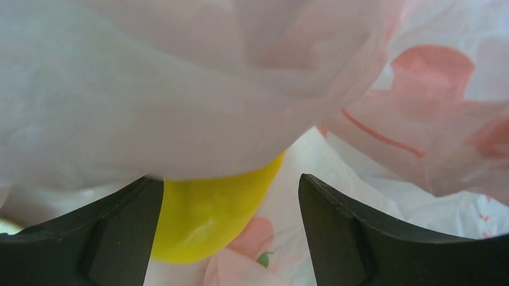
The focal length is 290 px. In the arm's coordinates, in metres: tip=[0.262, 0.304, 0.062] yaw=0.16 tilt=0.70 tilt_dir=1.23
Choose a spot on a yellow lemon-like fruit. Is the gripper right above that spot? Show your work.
Yellow lemon-like fruit: pixel (210, 206)
Where the gripper would land: (207, 157)
Gap right in the image ≈ -0.006 m
Gap up in the image ≈ -0.023 m
Image right, in the arm's axes = (cos(yaw), sin(yaw)) = (cos(0.16), sin(0.16)) = (0.987, 0.159)
Image up, in the arm's axes = (-sin(yaw), cos(yaw)) = (-0.159, 0.987)
Move = gap right × image right + gap up × image up = -0.006 × (0.987, 0.159) + (-0.023) × (-0.159, 0.987) = (-0.002, -0.024) m
Target = tip + move = (0.262, 0.304) + (-0.002, -0.024) = (0.260, 0.280) m
Length of the move = √((-0.002)² + (-0.024)²) = 0.024 m
Lined up (within 0.02 m)? 0.024 ≥ 0.02, so no
